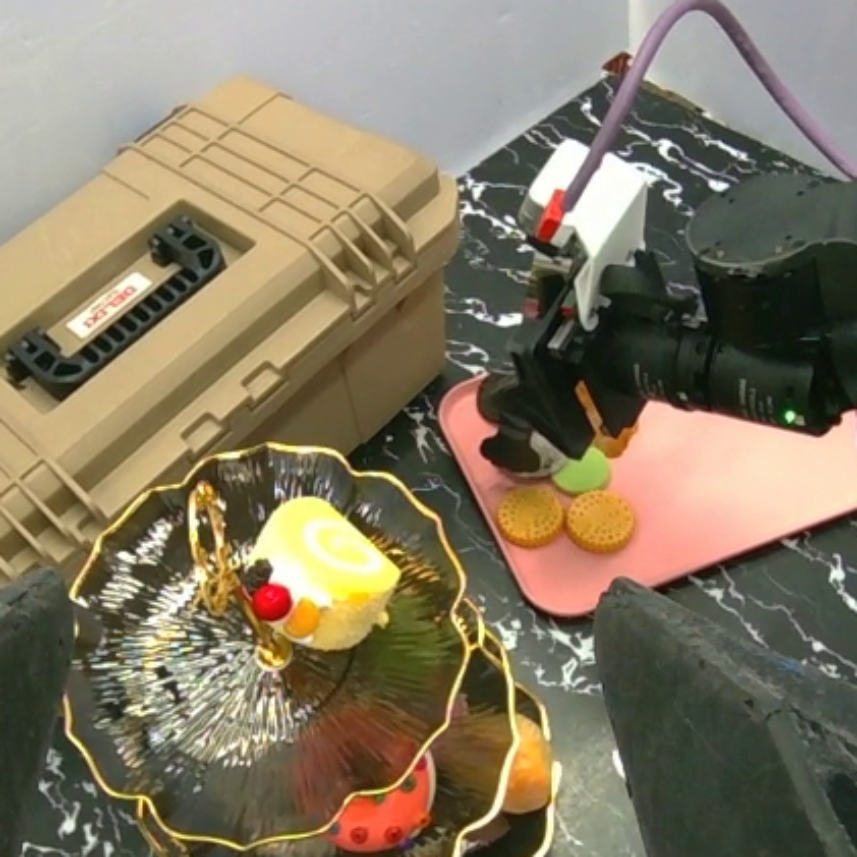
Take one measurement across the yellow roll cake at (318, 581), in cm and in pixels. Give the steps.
Real span ≈ 5.9 cm
Edges: (261, 530), (372, 630)
Apparent span = √((372 − 261)² + (630 − 530)²) = 149 px
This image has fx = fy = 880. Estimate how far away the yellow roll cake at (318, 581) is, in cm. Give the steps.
Depth = focal length × real span / apparent span = 880 × 5.9 / 149 = 34.8 cm
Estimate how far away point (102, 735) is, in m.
0.346
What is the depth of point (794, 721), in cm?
8.6
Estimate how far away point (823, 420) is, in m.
0.404
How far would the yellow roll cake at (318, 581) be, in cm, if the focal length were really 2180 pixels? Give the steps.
Depth = focal length × real span / apparent span = 2180 × 5.9 / 149 = 86.3 cm
